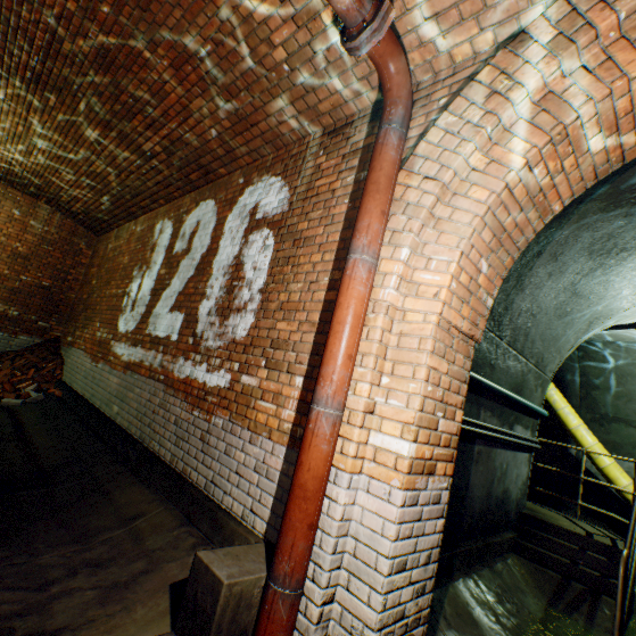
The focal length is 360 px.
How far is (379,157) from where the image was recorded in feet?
8.35

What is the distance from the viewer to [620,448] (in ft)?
29.6

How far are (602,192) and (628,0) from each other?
2120 mm

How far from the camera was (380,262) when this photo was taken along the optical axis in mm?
2547

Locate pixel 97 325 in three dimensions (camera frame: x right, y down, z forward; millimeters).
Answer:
(-4567, 165, 7460)

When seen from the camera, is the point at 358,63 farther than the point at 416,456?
Yes

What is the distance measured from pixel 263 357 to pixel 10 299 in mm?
9059

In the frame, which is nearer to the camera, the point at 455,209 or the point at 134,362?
the point at 455,209

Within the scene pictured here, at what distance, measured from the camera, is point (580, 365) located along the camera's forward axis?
31.2 feet

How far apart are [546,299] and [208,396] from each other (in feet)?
14.7

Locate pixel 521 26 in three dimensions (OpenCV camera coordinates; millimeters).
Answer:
(1354, -1939, 2459)

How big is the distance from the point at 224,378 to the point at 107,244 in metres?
7.45

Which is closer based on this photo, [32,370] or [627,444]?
[32,370]

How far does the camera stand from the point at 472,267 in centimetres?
249

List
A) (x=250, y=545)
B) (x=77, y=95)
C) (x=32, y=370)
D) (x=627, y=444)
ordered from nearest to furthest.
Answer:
(x=250, y=545) < (x=77, y=95) < (x=32, y=370) < (x=627, y=444)

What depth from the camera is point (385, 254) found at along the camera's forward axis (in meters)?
2.54

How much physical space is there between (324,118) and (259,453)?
10.7 feet

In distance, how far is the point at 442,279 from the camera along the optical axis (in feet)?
7.73

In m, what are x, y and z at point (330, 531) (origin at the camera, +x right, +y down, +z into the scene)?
(0.07, 1.29, 2.18)

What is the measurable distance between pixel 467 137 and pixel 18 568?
425 cm

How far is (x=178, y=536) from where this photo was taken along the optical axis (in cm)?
293

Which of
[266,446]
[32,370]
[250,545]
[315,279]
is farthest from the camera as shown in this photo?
[32,370]

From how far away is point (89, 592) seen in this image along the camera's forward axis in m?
2.40
